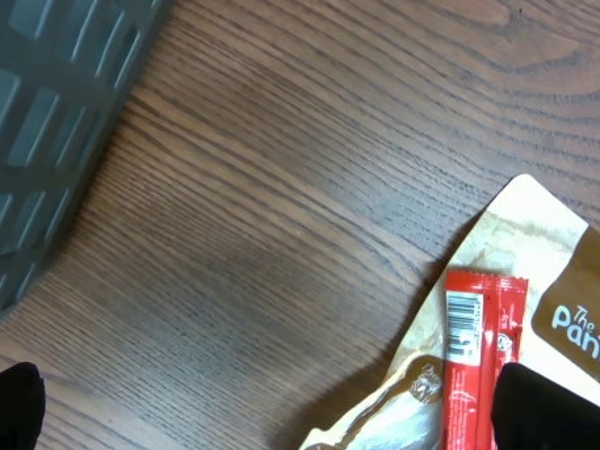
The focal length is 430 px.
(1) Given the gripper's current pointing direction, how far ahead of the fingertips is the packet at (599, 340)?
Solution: approximately 3.3 in
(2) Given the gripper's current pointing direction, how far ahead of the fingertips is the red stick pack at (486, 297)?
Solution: approximately 3.6 in
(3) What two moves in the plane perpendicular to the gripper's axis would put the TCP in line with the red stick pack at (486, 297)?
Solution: right by 4.0 in / down by 1.5 in
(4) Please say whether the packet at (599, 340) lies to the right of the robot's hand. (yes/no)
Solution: yes
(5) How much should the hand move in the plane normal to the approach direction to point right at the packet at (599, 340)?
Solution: right by 6.2 in / down by 2.3 in
